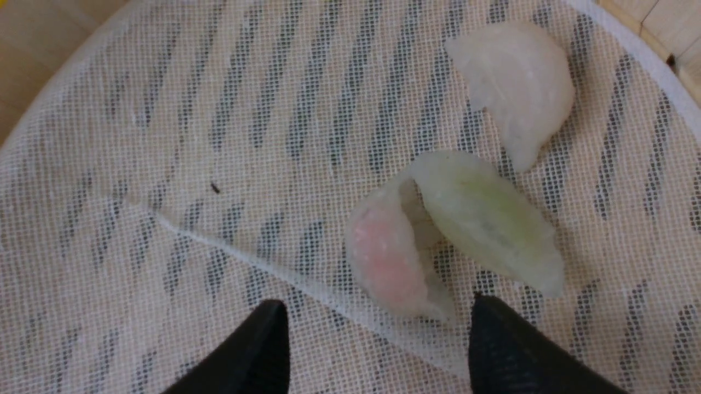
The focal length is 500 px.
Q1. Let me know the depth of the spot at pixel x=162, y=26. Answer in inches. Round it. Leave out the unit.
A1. 7

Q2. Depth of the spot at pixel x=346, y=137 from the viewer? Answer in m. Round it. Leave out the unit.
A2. 0.15

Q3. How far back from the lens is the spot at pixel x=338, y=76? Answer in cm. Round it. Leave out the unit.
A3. 16

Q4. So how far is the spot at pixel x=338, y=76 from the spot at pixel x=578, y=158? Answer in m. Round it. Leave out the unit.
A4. 0.08

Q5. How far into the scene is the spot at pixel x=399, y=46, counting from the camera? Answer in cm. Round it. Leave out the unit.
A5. 16

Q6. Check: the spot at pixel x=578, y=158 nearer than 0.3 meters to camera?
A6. Yes.

